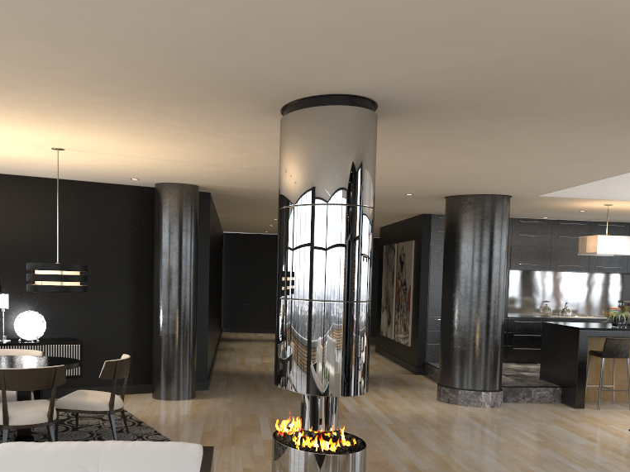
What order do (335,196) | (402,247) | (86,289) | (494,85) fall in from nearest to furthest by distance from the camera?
(494,85)
(335,196)
(86,289)
(402,247)

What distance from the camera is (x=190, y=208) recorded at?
9.37 meters

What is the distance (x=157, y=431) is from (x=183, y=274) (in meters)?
2.50

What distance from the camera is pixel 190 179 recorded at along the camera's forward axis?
8940 mm

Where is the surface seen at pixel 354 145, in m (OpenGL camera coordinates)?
(0.24, 0.54, -4.53)

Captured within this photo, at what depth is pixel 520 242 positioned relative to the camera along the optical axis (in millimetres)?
12495

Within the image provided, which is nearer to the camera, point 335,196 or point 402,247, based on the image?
point 335,196

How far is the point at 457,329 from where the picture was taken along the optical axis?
940cm

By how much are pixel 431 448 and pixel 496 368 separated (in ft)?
8.85

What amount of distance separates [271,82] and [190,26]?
95 cm

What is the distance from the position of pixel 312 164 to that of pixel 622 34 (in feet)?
6.33

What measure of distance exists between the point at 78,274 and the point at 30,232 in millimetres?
2550

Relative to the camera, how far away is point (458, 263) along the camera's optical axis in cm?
948

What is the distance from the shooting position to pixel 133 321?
9.64 metres

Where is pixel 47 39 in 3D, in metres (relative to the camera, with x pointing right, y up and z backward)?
(-1.28, 0.93, -3.71)

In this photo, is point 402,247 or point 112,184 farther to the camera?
point 402,247

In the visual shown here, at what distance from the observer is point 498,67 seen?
12.6 feet

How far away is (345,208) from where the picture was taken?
14.8 feet

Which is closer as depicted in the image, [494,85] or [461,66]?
[461,66]

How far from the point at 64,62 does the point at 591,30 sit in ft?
8.77

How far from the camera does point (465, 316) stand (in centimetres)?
934

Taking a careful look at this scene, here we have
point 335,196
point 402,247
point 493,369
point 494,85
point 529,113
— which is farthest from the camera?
point 402,247

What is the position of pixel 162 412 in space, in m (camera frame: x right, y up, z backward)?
(-1.77, -2.04, -8.33)
